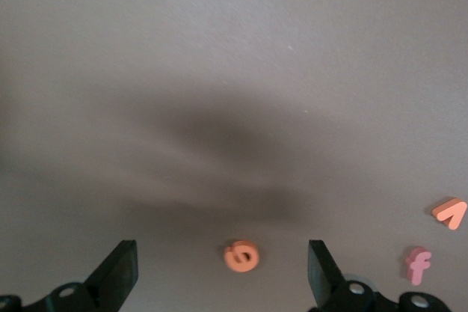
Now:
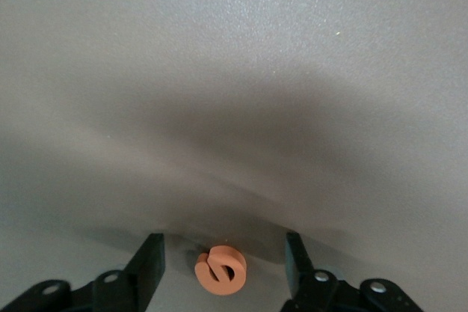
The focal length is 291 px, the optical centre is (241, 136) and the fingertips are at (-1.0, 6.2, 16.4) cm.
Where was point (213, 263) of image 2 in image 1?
[236, 251]
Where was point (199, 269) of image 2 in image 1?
[227, 256]
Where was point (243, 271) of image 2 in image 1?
[256, 255]
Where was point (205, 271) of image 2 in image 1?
[231, 257]
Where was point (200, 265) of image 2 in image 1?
[228, 253]
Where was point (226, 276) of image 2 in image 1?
[244, 259]
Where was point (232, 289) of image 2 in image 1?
[249, 267]
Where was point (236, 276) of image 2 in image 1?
[252, 259]
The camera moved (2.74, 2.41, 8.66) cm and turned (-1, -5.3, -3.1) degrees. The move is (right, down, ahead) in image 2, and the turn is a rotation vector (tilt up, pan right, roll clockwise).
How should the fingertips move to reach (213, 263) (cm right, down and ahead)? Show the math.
Same point in image 1: (236, 251)
Lens distortion: small
Without the rotation = (236, 251) rotated by (1, 5.3, 3.1) degrees = (257, 246)
Shift in x = 257 - 213 = 44 px
Pixels from centre = 257 - 241 = 16 px
Depth = (focal length * move right - pixels from centre * move ahead) / shift = (291 * 2.74 - 16 * 8.66) / 44 = (797.34 - 138.56) / 44 = 658.78 / 44 = 15.0 cm
Right of the camera = (x - centre x) * depth / focal length = (213 - 241) * 15.0 / 291 = -1.4 cm
Down from the camera = (y - centre y) * depth / focal length = (263 - 136) * 15.0 / 291 = 6.5 cm
From the fingertips = (right, down, depth) - fingertips = (-1.4, 6.5, 15.0) - (-1.0, 6.2, 16.4) = (-0.4, 0.3, -1.4) cm
Between the fingers? yes
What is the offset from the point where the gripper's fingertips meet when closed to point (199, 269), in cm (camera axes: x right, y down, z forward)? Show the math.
Same point in image 1: (227, 256)
Lens distortion: small
Without the rotation = (227, 256) rotated by (1, 5.3, 3.1) degrees = (248, 250)
Shift in x = 248 - 199 = 49 px
Pixels from centre = 248 - 241 = 7 px
Depth = (focal length * move right - pixels from centre * move ahead) / shift = (291 * 2.74 - 7 * 8.66) / 49 = (797.34 - 60.62) / 49 = 736.72 / 49 = 15.0 cm
Right of the camera = (x - centre x) * depth / focal length = (199 - 241) * 15.0 / 291 = -2.2 cm
Down from the camera = (y - centre y) * depth / focal length = (269 - 136) * 15.0 / 291 = 6.9 cm
From the fingertips = (right, down, depth) - fingertips = (-2.2, 6.9, 15.0) - (-1.0, 6.2, 16.4) = (-1.2, 0.7, -1.4) cm
Between the fingers? yes
